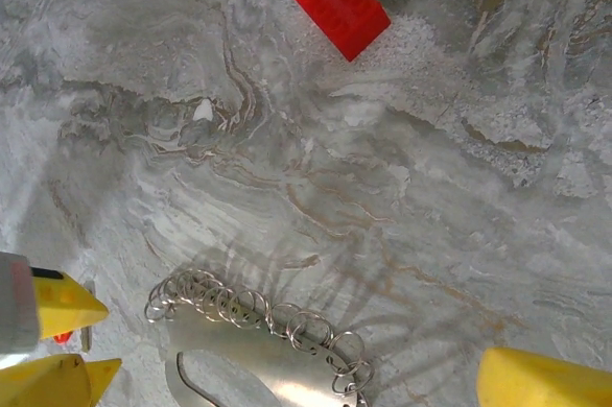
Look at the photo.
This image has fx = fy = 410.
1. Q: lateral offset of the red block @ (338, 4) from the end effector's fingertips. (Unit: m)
right by 0.034 meters
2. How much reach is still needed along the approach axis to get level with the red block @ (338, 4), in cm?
19.1 centimeters
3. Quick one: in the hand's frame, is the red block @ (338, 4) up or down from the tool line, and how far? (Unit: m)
up by 0.083 meters
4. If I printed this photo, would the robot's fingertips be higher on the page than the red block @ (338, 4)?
no
